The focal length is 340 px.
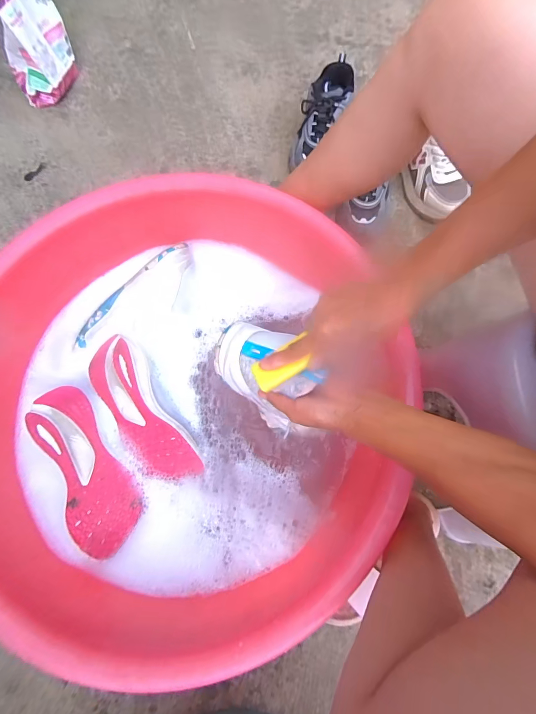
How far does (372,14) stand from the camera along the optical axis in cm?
97.7

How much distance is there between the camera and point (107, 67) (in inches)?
36.33

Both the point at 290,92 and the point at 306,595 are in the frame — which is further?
the point at 290,92

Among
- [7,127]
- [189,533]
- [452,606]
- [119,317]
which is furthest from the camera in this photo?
[7,127]

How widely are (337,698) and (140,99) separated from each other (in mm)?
1186

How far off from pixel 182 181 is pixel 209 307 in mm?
210

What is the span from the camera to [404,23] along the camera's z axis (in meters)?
0.957

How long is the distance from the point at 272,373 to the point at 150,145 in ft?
2.569

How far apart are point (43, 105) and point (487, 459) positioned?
1.222 m

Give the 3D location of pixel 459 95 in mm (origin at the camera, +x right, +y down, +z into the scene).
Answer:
(188, -256, 332)

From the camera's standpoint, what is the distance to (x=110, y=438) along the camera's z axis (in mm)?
564

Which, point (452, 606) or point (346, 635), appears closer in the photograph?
point (452, 606)

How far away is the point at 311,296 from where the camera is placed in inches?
23.94

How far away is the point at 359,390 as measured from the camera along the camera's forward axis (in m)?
0.375

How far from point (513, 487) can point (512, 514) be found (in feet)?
0.064

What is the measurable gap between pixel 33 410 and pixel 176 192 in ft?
1.408

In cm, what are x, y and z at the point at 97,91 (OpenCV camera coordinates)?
(-45.6, -71.2, 90.7)

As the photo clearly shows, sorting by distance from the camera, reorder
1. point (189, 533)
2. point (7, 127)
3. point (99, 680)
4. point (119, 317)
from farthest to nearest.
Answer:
1. point (7, 127)
2. point (119, 317)
3. point (189, 533)
4. point (99, 680)

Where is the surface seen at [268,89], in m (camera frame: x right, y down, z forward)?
(0.002, -0.708, 0.896)

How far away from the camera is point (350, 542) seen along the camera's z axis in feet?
1.473

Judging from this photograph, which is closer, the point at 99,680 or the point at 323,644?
the point at 99,680

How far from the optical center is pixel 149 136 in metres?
0.851

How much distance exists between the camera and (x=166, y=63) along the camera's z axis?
927mm
